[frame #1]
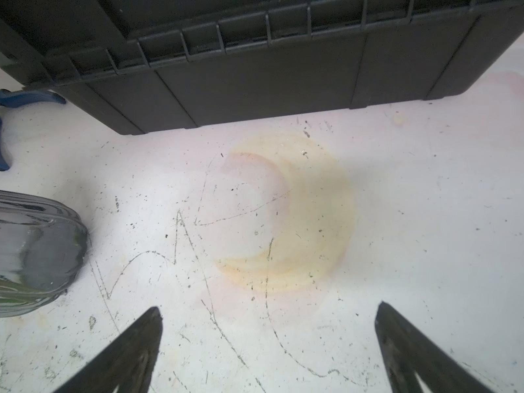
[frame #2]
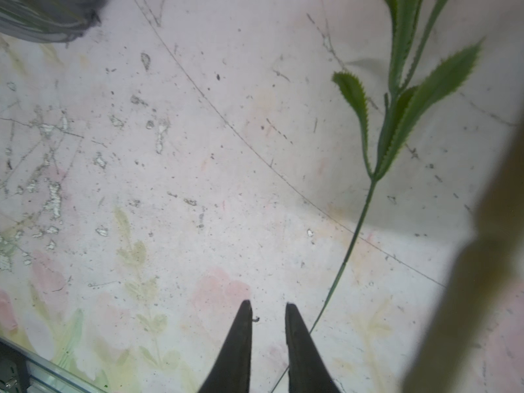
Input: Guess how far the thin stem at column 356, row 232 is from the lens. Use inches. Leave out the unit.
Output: 5.3
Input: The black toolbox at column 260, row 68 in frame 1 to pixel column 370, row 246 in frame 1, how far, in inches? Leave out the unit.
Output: 6.5
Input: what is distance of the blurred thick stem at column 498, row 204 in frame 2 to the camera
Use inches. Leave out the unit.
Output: 4.3
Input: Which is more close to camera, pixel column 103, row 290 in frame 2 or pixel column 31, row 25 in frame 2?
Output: pixel column 31, row 25 in frame 2
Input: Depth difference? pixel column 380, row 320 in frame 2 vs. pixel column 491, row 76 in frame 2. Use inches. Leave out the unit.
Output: 1.7
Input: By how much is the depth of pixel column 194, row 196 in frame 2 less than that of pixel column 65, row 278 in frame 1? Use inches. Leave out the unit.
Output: 2.1
